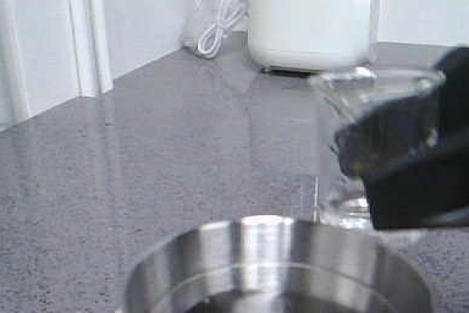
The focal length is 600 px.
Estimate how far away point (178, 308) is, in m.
0.10
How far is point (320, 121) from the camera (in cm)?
22.5
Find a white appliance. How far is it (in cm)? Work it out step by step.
Pixel: (313, 9)
Endpoints: (249, 16), (378, 16)
Apparent size = 378 - 249 = 129 px
Physical size ~ 21.1 cm
Distance = focal length * physical size / apparent size = 600 * 21.1 / 129 = 98.1 cm
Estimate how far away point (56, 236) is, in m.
0.49
